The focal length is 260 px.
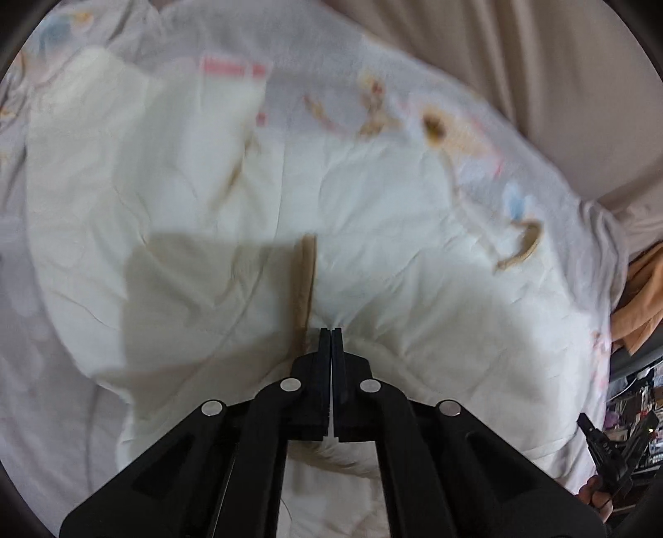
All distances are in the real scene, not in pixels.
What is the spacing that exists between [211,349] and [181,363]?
21 mm

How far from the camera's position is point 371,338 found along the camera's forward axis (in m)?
0.15

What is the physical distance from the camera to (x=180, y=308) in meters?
0.13

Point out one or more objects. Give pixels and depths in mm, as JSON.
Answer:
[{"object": "cream quilted jacket", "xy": [373, 207], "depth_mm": 184}]

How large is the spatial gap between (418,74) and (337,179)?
0.33 metres

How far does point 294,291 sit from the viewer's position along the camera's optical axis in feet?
0.48

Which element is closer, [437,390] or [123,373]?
[123,373]

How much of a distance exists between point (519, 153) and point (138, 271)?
56.8 cm

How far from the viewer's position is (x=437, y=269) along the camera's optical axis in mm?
187

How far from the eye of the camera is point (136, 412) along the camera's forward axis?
10.0cm

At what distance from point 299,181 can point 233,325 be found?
0.11 m

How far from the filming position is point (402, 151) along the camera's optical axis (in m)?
0.22

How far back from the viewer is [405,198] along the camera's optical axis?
19.9cm

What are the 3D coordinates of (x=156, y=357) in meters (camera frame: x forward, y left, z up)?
(0.115, 0.098, -0.049)

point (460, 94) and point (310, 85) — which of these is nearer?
point (310, 85)

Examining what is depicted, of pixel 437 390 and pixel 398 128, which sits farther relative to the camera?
pixel 398 128

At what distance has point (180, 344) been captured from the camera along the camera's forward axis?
122mm

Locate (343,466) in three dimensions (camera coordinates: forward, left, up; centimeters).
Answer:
(11.9, -0.9, -11.5)
